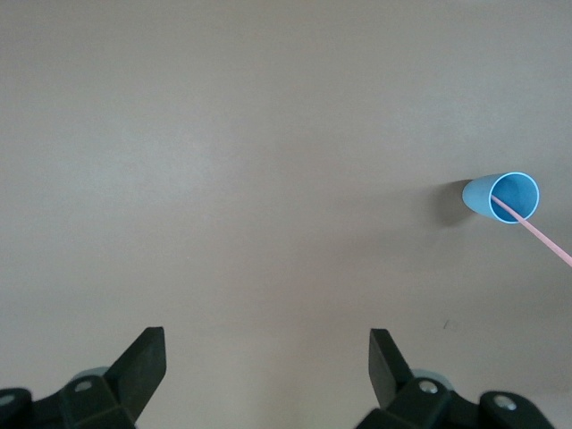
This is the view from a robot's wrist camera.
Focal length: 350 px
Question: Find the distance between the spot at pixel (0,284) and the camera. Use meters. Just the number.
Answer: 0.629

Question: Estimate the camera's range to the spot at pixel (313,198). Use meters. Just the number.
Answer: 0.619

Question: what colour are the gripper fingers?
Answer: the gripper fingers are black.

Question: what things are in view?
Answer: a cup, a thin stick or straw, a plain surface and gripper fingers

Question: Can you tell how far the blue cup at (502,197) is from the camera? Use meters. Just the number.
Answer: 0.591

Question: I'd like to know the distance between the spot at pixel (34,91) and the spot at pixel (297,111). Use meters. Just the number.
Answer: 0.449

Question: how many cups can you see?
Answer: there is one cup.

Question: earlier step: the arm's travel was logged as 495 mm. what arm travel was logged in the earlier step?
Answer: 495 mm

